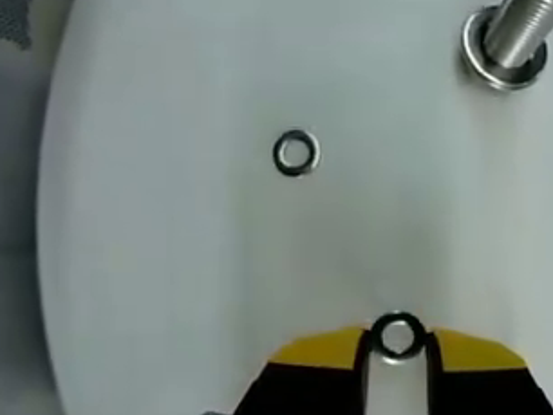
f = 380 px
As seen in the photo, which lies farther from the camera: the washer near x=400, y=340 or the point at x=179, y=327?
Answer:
the point at x=179, y=327
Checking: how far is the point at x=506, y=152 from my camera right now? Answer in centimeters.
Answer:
13.1 cm
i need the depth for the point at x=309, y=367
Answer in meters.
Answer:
0.085 m
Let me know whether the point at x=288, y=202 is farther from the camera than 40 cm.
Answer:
nope
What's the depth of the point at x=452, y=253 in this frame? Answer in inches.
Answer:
5.3 in
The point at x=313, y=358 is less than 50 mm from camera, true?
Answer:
nope
